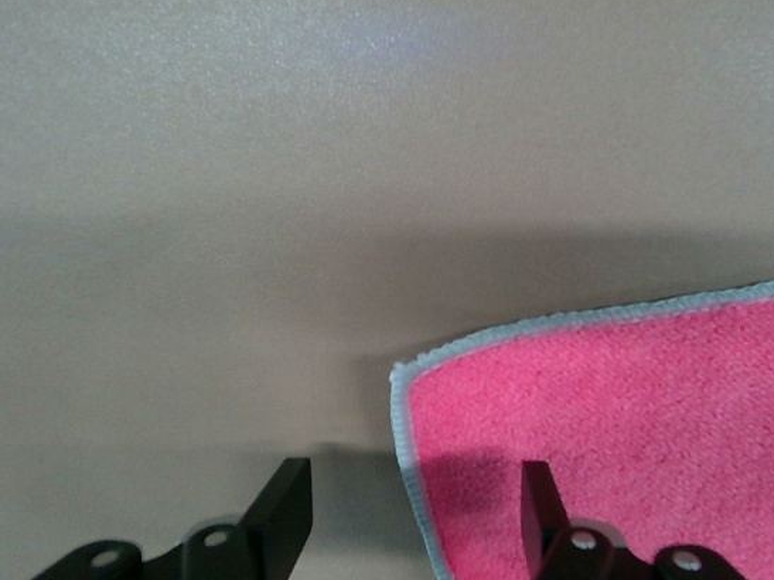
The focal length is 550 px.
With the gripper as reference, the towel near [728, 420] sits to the right.
